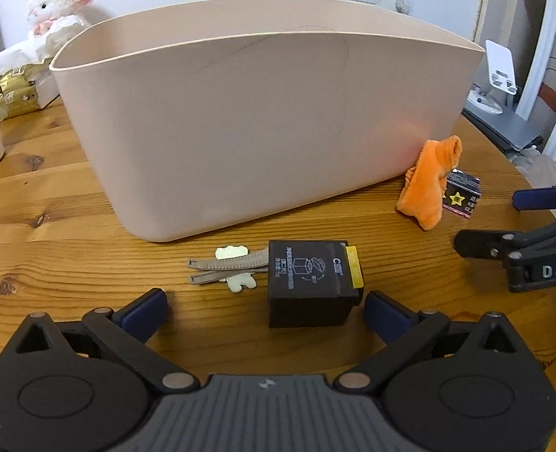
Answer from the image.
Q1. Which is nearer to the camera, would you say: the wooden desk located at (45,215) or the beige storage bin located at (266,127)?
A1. the beige storage bin

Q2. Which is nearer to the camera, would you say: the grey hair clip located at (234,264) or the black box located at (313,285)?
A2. the black box

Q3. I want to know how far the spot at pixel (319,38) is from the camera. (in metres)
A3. 0.103 m

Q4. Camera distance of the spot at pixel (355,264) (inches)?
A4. 5.3 in

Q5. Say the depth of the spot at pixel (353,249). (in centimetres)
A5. 14.1 cm

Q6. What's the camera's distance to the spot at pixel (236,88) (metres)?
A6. 0.109 m

